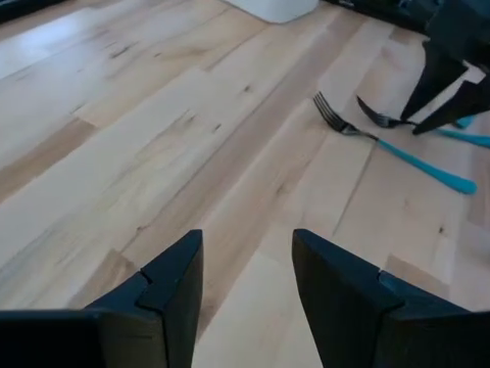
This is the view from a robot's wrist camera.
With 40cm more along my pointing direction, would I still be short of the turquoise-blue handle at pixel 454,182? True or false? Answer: false
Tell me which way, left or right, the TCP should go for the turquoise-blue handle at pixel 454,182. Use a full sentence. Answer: To grasp the turquoise-blue handle at pixel 454,182, the jaws have to slide right.
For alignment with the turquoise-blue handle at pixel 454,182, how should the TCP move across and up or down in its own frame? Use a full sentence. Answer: The alignment correction needed for the turquoise-blue handle at pixel 454,182 in gripper coordinates is 21.6cm to the right and 4.8cm down.
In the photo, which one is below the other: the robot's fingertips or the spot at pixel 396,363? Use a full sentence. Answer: In the photo, the spot at pixel 396,363 is below the robot's fingertips.
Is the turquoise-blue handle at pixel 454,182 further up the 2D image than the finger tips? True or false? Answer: True.
